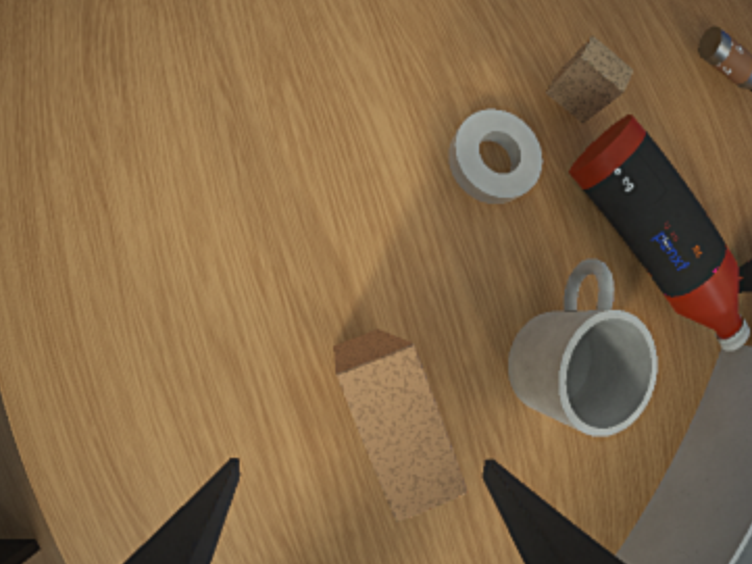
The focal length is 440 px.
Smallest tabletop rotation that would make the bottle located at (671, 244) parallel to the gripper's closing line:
45°
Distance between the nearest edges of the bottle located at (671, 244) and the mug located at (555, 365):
4.3 centimetres
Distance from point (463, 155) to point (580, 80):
11.1 centimetres
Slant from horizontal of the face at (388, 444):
0°
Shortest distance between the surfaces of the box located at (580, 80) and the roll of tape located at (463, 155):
5.0 centimetres
